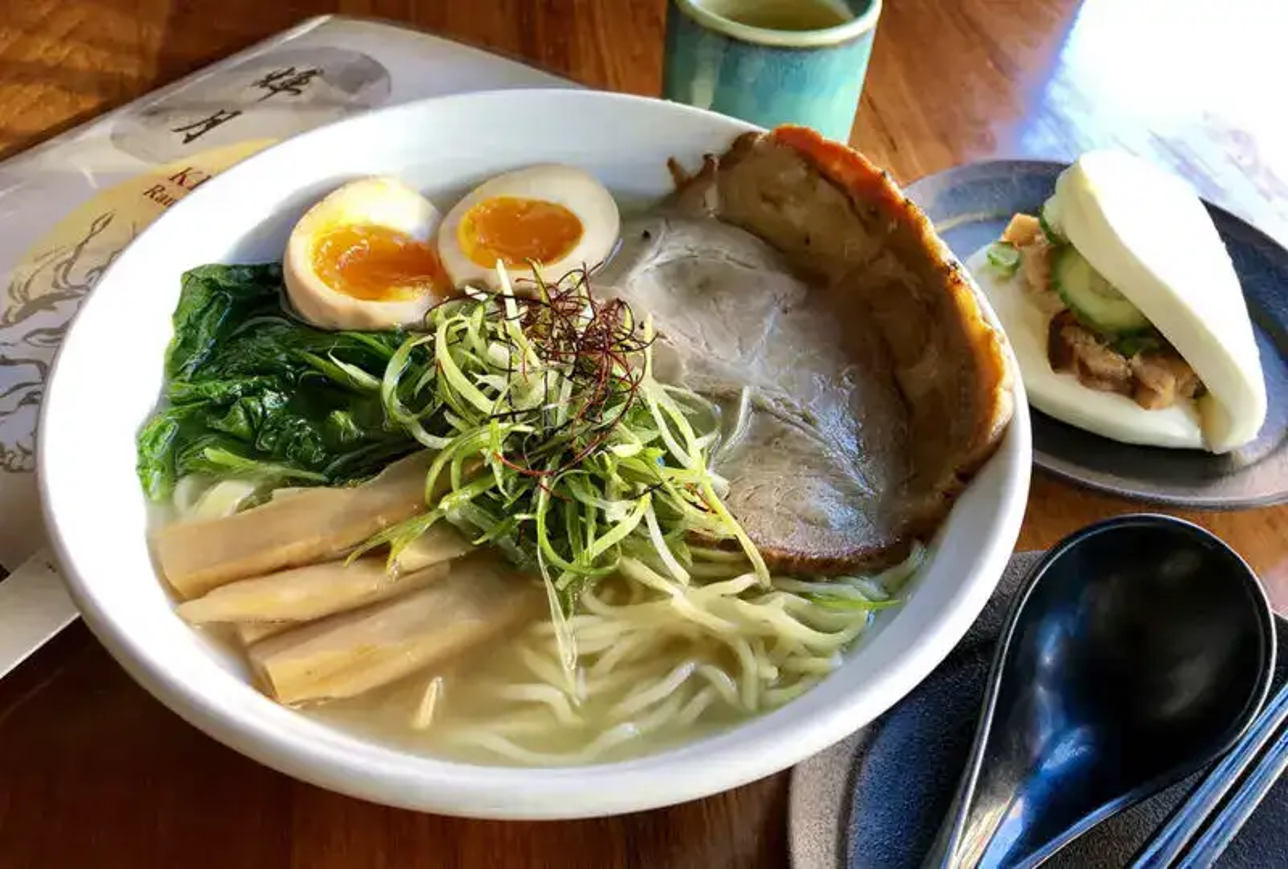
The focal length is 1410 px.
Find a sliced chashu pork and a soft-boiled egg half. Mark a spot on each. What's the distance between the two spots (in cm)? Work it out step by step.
Sliced chashu pork: pixel (823, 346), depth ≈ 35.7 cm
Soft-boiled egg half: pixel (530, 226), depth ≈ 37.8 cm
Gap across the image ≈ 8.3 cm
Depth gap = 37.8 - 35.7 = 2.1 cm
Straight-line distance = √(gap across the image² + depth gap²) = √(8.3² + 2.1²) = 8.6 cm
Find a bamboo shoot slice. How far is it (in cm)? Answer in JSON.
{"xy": [329, 586], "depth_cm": 28.8}
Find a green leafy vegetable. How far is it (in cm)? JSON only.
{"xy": [266, 391], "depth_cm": 33.9}
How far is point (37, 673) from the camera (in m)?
0.298
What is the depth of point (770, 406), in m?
0.345
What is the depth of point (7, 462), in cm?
34.0
